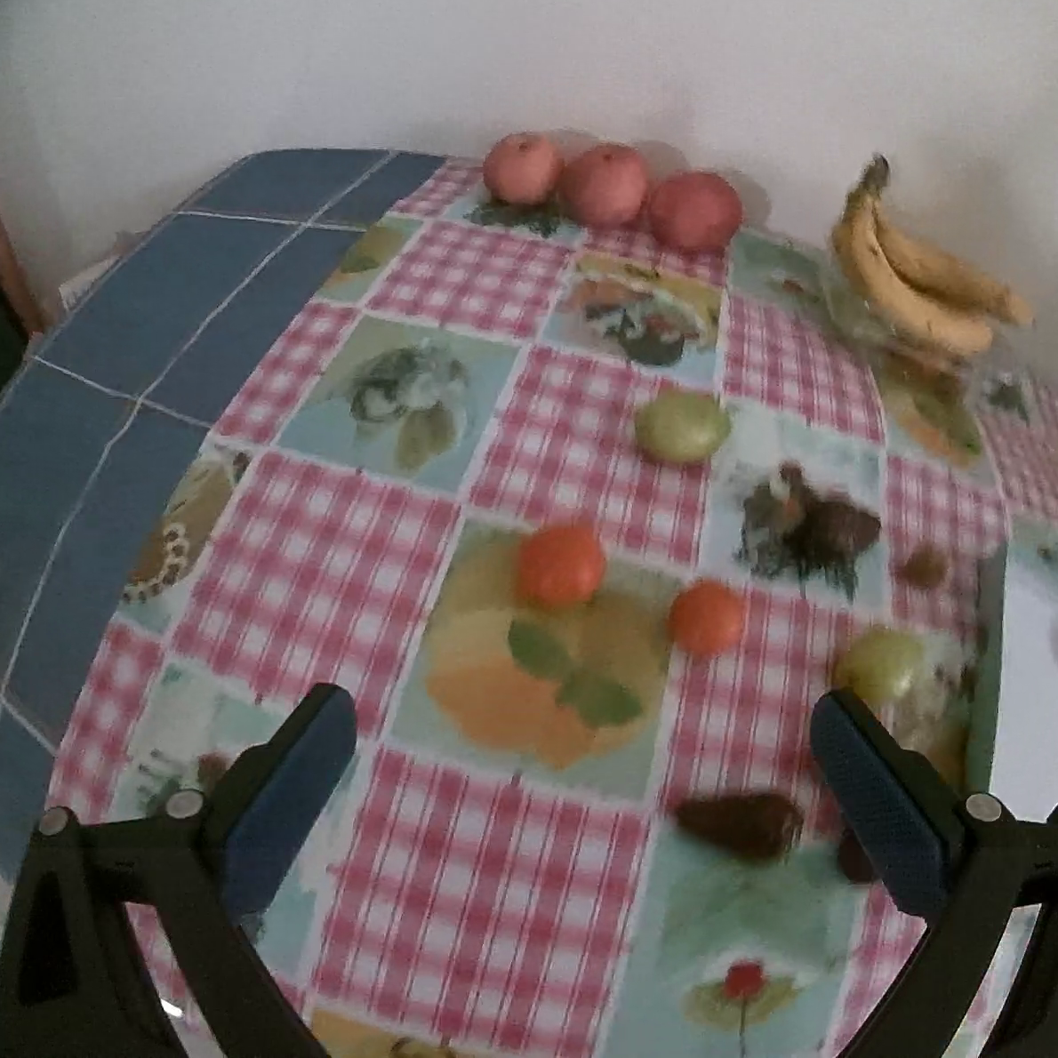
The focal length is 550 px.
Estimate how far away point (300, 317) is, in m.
0.328
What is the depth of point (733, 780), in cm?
22.8
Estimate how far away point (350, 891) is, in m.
0.178
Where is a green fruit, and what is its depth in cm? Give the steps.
Location: (680, 426)
Edge pixels: (634, 421), (728, 433)
Size in pixels = √((728 − 634)² + (433 − 421)²) = 95 px
Physical size ≈ 5.2 cm
Distance from the camera = focal length × physical size / size in pixels = 550 × 5.2 / 95 = 30.1 cm
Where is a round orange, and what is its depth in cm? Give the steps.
Location: (709, 614)
Edge pixels: (706, 580), (706, 656)
Size in pixels = 656 − 580 = 76 px
Physical size ≈ 3.5 cm
Distance from the camera = focal length × physical size / size in pixels = 550 × 3.5 / 76 = 25.3 cm
